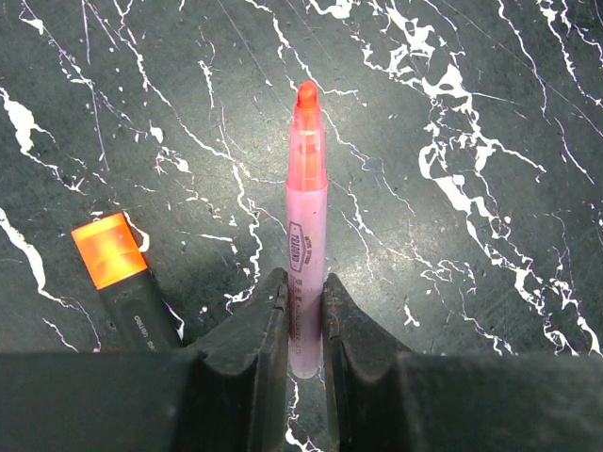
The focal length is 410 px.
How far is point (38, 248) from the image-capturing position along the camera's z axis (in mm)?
218

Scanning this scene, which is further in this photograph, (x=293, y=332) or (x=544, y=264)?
(x=544, y=264)

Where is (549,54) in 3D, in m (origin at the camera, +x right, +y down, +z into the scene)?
(0.167, -0.116, 0.268)

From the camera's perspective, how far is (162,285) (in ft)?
0.749

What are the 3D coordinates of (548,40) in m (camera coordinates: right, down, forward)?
(0.167, -0.125, 0.268)

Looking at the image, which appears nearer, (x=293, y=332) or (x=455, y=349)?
(x=293, y=332)

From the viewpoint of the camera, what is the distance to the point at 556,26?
0.883 feet

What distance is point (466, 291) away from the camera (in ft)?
0.845

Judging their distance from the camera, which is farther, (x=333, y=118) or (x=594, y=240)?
(x=594, y=240)

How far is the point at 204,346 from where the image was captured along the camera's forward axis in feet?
0.264

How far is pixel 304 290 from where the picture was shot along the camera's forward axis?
0.400 ft

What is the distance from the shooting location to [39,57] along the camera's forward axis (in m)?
0.219

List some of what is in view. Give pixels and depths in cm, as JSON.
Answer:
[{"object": "pale pink pen", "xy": [307, 217], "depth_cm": 10.7}]

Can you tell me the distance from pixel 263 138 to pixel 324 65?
2.29 inches

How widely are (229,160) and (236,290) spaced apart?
0.074m

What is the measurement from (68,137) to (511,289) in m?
0.281

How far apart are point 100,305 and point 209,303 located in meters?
0.058

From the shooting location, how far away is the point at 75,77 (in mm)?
222
